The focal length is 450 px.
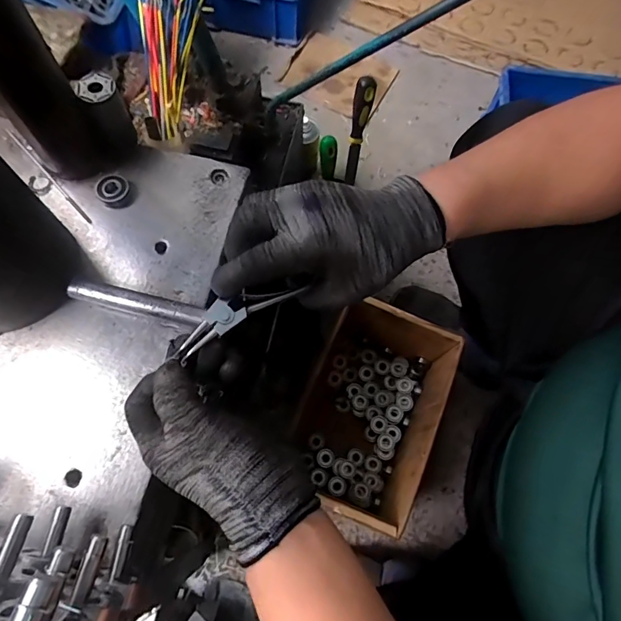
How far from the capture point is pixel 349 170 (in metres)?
0.808

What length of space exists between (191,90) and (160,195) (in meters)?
0.223

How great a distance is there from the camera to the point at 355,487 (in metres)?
0.751

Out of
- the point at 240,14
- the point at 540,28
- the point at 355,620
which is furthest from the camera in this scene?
the point at 540,28

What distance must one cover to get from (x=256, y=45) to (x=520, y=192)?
1.056 metres

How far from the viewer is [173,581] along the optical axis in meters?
0.703

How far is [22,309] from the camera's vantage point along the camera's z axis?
40.3 cm

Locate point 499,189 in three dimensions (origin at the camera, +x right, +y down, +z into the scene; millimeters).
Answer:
(151, -96, 355)

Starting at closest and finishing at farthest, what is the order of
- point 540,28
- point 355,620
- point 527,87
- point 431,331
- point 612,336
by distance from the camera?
point 355,620, point 612,336, point 431,331, point 527,87, point 540,28

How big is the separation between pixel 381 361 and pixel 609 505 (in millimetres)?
528

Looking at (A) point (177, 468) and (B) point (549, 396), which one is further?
(B) point (549, 396)

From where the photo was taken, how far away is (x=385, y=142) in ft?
3.492

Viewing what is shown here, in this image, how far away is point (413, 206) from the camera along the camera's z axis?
0.338 m

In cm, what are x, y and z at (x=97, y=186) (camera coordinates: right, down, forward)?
(-22.4, -13.0, 46.8)

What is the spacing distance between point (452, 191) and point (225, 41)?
1.103 metres

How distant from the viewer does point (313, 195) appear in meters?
0.324

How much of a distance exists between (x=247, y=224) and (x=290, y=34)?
1.073 meters

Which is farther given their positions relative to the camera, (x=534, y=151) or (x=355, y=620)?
(x=534, y=151)

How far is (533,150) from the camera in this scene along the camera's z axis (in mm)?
353

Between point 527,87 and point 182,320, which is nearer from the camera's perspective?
point 182,320

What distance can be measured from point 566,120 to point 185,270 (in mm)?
367

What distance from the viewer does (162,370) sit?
12.01 inches

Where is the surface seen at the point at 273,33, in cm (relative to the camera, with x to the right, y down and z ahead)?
(-9.7, -72.5, 116.4)
